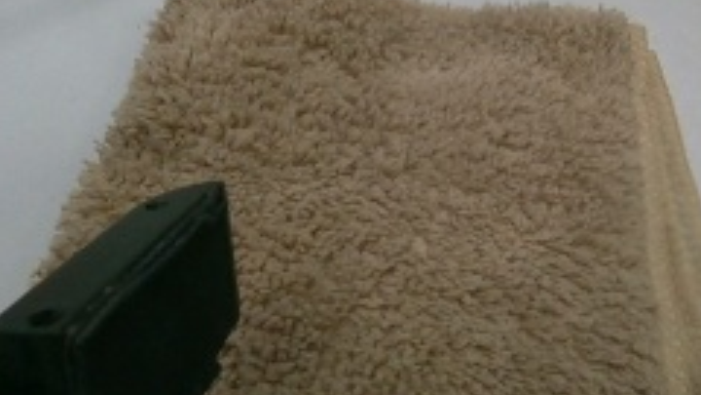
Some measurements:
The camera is 12.9 cm above the tabletop.
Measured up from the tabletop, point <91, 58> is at 0.0 cm.
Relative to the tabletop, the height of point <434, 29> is 1.5 cm.
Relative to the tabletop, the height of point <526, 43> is 1.6 cm.
